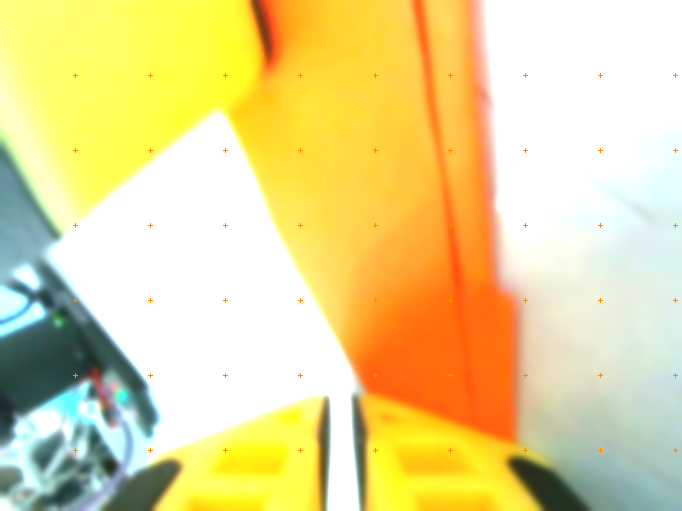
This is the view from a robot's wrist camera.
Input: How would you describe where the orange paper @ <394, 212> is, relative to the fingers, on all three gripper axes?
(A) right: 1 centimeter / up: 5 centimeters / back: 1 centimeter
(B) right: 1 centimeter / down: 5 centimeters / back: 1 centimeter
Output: (A) right: 1 centimeter / up: 5 centimeters / back: 1 centimeter
